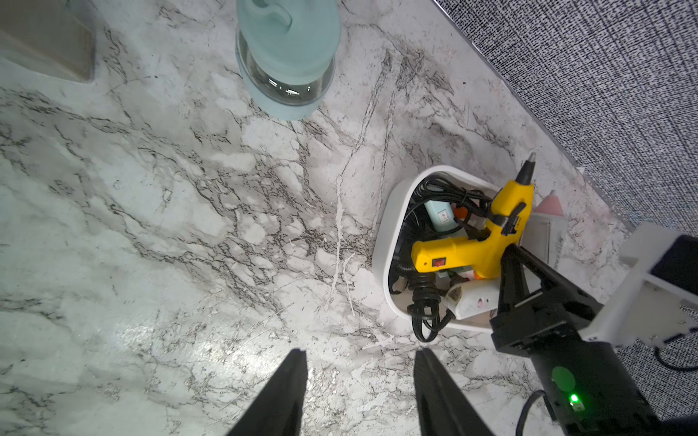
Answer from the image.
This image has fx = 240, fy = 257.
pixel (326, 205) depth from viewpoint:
11.3 inches.
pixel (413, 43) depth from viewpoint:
11.8 inches.
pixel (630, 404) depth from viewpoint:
5.8 inches.
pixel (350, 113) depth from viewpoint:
11.1 inches.
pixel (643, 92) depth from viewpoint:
12.3 inches.
